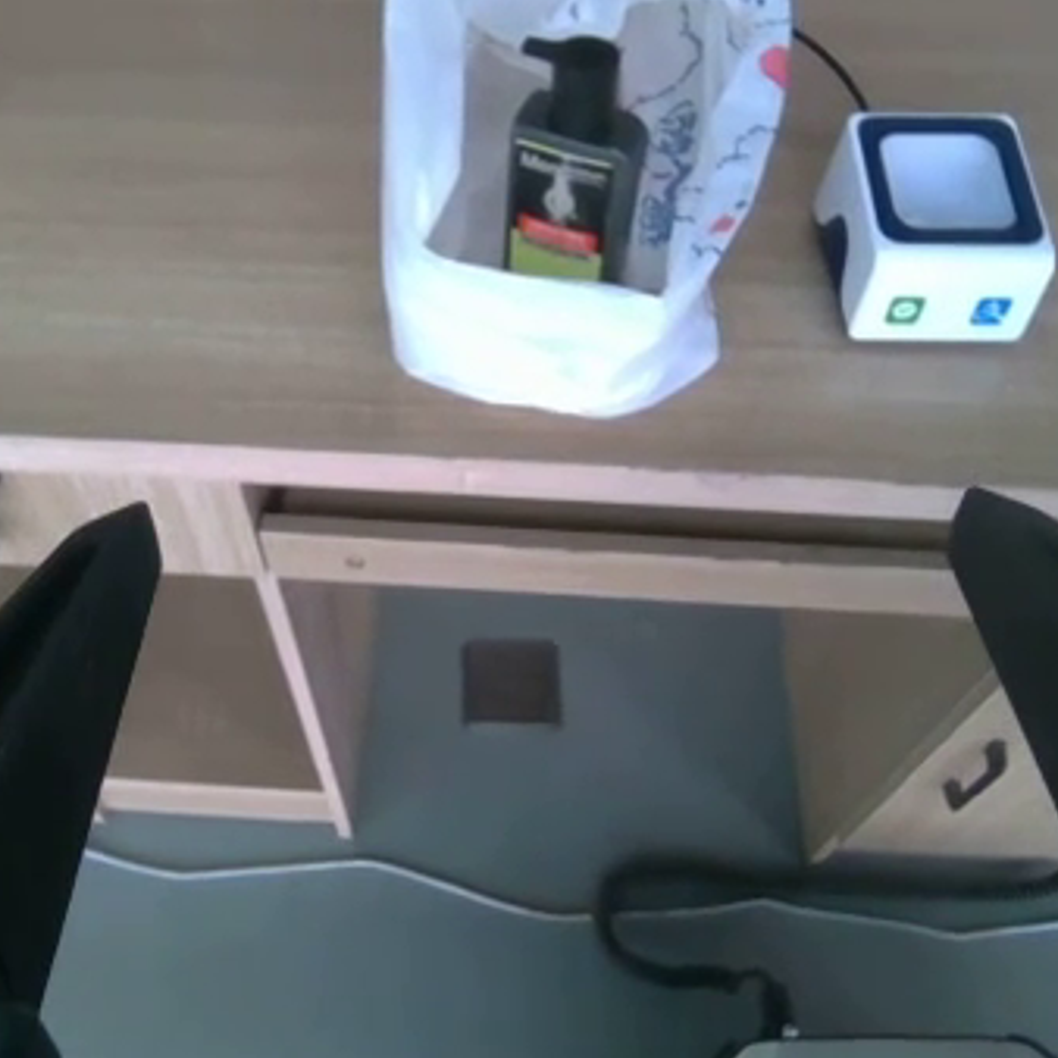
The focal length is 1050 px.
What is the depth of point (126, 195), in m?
0.624
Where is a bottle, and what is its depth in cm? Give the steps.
Location: (574, 136)
Edge pixels: (513, 151), (640, 164)
Apparent size = √((640 - 513)² + (164 - 151)²) = 128 px
Physical size ≈ 6.3 cm
Distance from the camera = focal length · physical size / apparent size = 1050 · 6.3 / 128 = 51.7 cm
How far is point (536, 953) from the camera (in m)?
1.091
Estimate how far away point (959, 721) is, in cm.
78.4
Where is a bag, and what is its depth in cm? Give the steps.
Location: (521, 339)
Edge pixels: (383, 205), (749, 205)
Apparent size = 749 - 383 = 366 px
Physical size ≈ 17.3 cm
Distance from the camera = focal length · physical size / apparent size = 1050 · 17.3 / 366 = 49.6 cm
